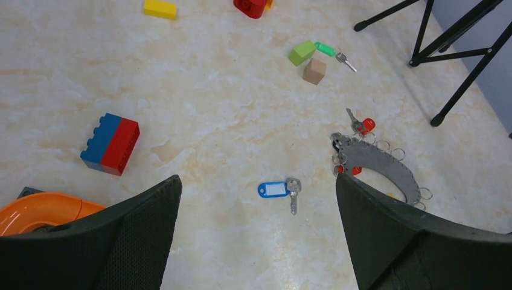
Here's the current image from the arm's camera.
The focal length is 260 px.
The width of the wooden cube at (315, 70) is 3.6cm.
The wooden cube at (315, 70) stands 3.0cm high.
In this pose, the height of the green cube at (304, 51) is 2.6cm.
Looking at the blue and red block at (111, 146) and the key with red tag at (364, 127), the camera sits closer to the blue and red block.
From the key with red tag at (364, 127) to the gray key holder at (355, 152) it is 5.9cm.
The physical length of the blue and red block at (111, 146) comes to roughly 6.6cm.
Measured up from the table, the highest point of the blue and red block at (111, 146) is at 3.3cm.
